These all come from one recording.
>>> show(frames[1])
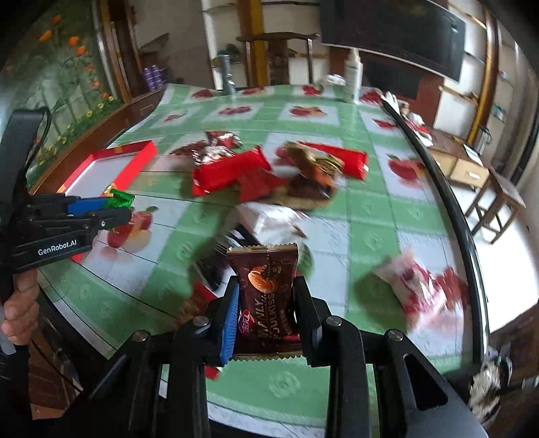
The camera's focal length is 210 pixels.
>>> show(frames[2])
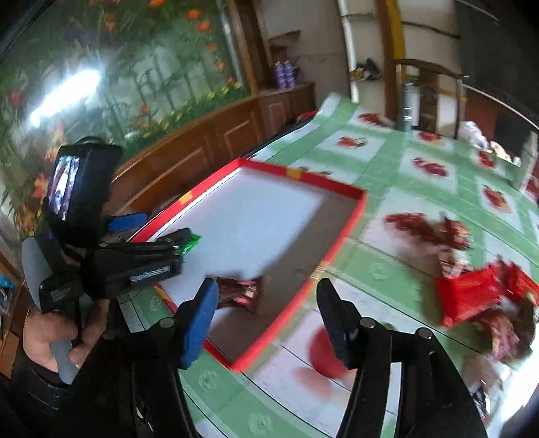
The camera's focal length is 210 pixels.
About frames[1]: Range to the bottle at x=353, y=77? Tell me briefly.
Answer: Somewhere near 0.421 metres.
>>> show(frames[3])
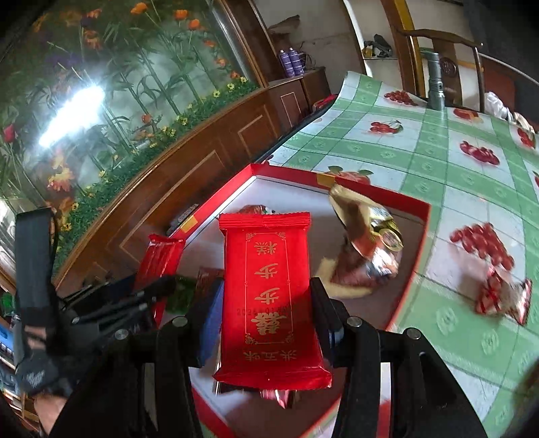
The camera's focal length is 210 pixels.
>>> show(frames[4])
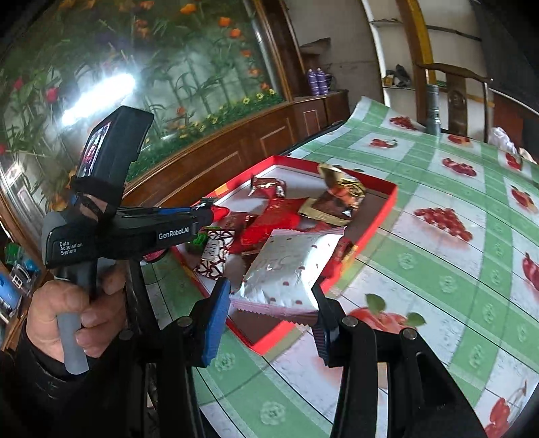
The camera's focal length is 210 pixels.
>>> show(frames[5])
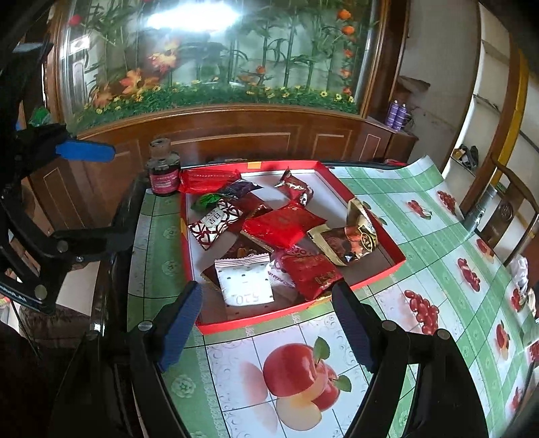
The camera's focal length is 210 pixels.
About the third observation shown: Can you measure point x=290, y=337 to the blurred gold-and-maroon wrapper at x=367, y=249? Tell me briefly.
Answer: Close to 0.082 metres.
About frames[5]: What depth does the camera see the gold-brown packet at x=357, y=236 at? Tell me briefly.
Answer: Depth: 0.222 metres.
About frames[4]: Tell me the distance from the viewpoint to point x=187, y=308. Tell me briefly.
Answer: It's 0.222 metres away.
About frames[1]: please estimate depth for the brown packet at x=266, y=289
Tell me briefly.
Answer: Maybe 0.108 metres.
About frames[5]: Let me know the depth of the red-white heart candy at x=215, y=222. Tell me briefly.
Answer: I'd say 0.245 metres.
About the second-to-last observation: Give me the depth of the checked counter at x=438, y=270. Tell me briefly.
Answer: The camera is 0.164 metres from the checked counter at x=438, y=270.
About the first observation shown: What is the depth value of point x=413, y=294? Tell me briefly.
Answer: Point x=413, y=294 sits about 0.136 metres away.
